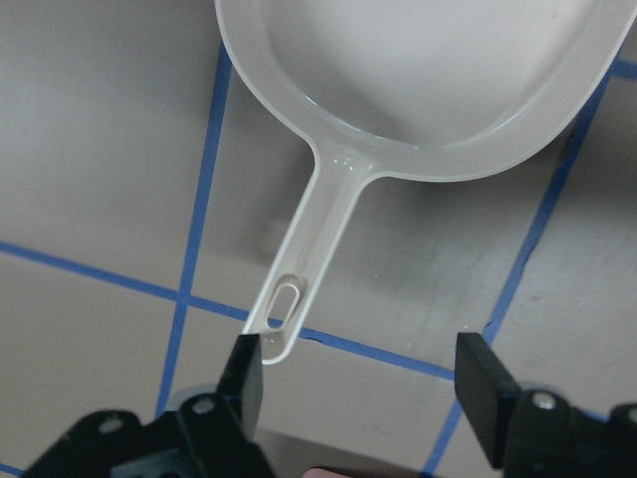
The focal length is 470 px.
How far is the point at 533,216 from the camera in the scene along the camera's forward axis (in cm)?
31.7

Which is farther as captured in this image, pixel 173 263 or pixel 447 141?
pixel 173 263

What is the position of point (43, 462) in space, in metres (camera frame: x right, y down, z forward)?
(-0.053, 0.042, 0.086)

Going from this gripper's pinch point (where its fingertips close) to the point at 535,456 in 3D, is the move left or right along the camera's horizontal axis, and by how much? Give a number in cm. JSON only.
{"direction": "right", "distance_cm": 2.4}

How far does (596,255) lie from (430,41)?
18.5 cm

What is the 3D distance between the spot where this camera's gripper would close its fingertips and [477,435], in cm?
4.5

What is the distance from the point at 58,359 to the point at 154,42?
0.880 ft

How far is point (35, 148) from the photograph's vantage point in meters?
0.33

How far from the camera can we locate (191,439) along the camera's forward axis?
91 millimetres

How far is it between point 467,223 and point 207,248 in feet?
0.61

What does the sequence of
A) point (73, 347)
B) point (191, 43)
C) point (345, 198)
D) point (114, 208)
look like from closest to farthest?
point (345, 198), point (191, 43), point (114, 208), point (73, 347)

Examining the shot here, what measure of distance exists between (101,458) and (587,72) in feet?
0.94

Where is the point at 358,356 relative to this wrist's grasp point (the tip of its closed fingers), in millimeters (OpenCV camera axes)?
(13, 53, 202)

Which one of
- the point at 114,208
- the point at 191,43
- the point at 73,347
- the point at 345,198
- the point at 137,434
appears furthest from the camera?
the point at 73,347

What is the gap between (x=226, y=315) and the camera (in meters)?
0.36

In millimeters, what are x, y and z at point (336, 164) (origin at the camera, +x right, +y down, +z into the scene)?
(6, -42, 269)

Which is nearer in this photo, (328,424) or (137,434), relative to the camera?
(137,434)

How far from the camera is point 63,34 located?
11.88 inches

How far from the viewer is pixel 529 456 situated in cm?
7.9

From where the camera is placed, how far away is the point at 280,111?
0.889 feet

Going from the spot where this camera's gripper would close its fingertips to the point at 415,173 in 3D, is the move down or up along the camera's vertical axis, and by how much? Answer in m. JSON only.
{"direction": "up", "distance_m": 0.075}

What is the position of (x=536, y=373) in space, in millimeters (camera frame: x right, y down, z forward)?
(160, 104, 355)

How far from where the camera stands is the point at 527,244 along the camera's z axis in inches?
12.72

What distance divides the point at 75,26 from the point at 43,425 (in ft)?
1.10

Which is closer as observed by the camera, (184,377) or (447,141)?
(447,141)

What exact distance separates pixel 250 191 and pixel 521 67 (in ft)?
0.62

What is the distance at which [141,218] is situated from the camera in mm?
339
